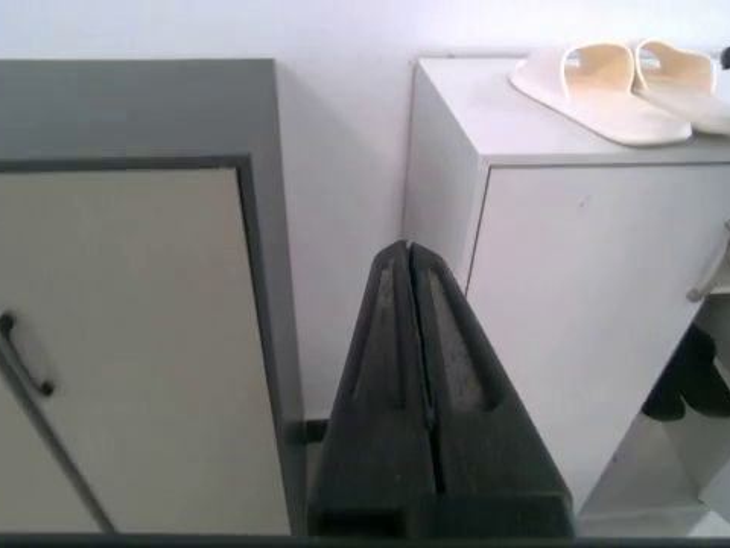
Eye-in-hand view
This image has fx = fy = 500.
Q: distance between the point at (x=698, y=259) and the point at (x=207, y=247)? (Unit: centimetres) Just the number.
43.4
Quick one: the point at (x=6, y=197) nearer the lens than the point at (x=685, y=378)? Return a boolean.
true
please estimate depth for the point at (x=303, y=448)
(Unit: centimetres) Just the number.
83.9
